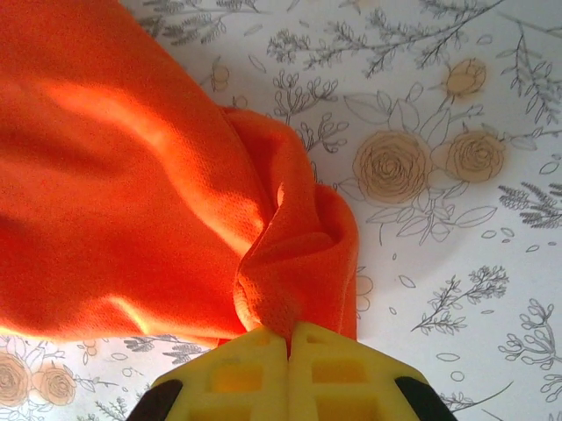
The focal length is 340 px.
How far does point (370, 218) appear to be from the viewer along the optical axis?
0.18 metres

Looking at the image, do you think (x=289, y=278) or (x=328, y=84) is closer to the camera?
(x=289, y=278)

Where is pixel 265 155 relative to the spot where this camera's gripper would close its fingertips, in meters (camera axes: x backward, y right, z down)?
(-0.067, -0.010, -0.061)

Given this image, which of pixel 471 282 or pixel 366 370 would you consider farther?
pixel 471 282

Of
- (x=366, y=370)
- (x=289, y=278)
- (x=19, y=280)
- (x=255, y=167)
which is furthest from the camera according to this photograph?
(x=19, y=280)

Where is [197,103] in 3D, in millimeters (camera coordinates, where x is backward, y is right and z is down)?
(-157, -40, -49)

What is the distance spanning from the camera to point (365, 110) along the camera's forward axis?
180 mm

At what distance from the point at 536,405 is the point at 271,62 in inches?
8.92

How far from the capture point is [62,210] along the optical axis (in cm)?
18.5

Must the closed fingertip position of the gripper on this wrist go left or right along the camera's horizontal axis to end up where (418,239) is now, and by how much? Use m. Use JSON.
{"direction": "right", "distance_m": 0.069}

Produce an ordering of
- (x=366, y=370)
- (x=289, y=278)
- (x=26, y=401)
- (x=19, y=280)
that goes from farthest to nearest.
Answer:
(x=26, y=401), (x=19, y=280), (x=289, y=278), (x=366, y=370)

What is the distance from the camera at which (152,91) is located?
0.514 ft

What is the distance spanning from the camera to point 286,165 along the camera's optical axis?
148 mm

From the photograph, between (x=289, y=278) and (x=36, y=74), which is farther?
(x=36, y=74)

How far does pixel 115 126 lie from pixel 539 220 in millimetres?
215

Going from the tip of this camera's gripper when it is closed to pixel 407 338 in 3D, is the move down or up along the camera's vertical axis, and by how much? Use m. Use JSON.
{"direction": "down", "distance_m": 0.034}

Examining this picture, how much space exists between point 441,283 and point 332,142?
94 mm

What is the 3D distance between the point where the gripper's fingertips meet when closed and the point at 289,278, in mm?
17

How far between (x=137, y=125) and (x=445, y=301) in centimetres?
17.8

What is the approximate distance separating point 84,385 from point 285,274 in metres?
0.20

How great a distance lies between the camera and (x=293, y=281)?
10.0 cm

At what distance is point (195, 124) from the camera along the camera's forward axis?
5.95 inches

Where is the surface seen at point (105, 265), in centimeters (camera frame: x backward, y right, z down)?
(-18.1, -9.5, 2.9)

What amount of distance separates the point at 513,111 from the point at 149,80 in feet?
0.58

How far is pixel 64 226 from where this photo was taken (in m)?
0.19

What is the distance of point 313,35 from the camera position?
0.599 feet

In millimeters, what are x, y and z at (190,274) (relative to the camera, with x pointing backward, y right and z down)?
(-172, -46, 32)
